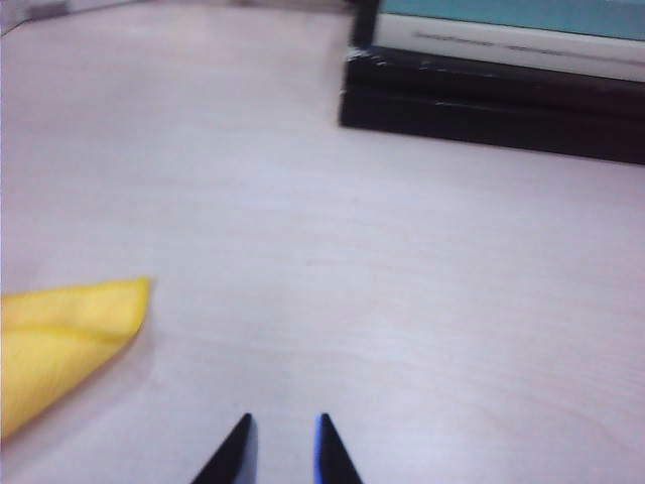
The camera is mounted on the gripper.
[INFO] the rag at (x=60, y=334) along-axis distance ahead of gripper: 7.7 centimeters
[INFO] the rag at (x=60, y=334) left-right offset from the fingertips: left by 10.3 centimeters
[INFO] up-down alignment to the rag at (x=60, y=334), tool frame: down by 5.0 centimeters
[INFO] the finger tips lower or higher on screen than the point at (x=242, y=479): higher
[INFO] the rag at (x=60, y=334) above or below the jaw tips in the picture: above
